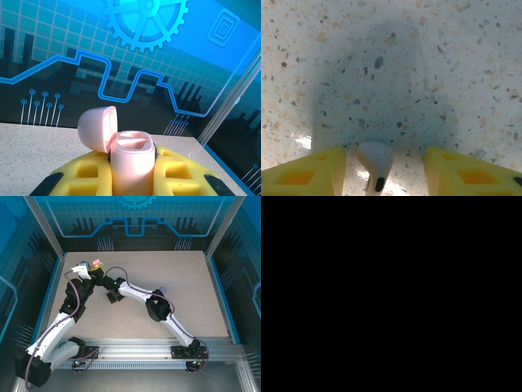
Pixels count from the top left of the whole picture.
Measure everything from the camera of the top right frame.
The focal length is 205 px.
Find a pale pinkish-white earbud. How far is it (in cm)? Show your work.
Pixel: (374, 160)
Edge pixels: (372, 141), (381, 190)
Size in the image = √((381 − 372)² + (190 − 141)²) = 50 px
Actual size ≈ 2.0 cm
Depth = focal length × actual size ÷ size in the image = 205 × 2.0 ÷ 50 = 8.2 cm
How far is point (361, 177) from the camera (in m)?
0.097
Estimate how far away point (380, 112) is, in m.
0.092
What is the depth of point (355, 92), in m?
0.090
